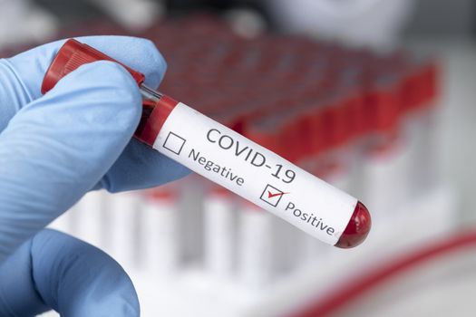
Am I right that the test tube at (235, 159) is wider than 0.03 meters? No.
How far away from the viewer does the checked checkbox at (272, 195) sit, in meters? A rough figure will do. 0.30
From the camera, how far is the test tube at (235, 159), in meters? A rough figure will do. 0.30
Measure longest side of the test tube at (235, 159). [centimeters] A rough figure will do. 9
